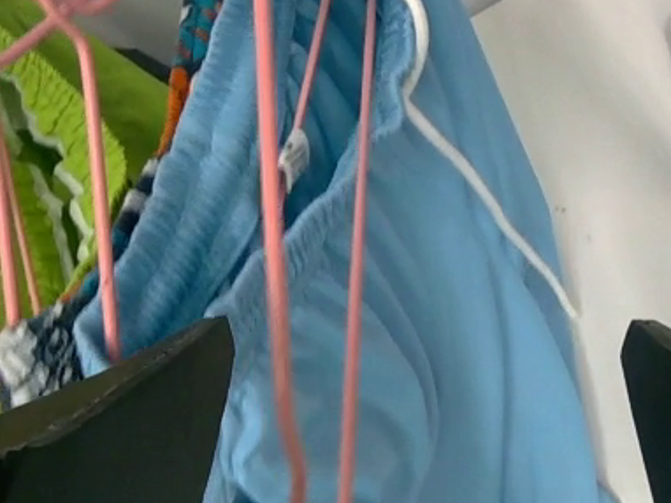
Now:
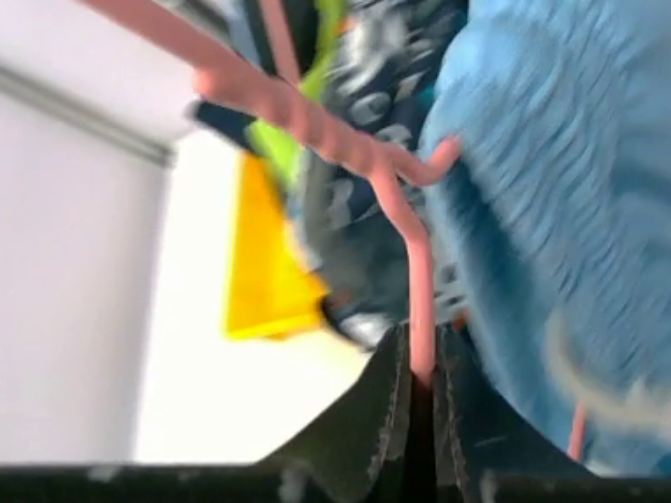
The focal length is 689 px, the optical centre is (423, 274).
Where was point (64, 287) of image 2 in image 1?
out of view
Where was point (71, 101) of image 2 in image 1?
out of view
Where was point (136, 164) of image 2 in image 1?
out of view
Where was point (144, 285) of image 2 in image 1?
out of view
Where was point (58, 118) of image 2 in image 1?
out of view
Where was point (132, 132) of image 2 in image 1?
out of view
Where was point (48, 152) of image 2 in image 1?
out of view
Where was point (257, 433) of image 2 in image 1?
out of view
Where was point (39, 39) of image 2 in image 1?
out of view
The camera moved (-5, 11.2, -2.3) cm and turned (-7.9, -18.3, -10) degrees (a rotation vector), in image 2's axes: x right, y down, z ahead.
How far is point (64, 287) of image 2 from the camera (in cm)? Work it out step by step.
Same point in image 1: out of view, so can't triangulate
Depth by eye ≈ 95.1 cm
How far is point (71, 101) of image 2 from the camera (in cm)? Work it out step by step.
Same point in image 1: out of view, so can't triangulate
Depth by eye ≈ 95.1 cm
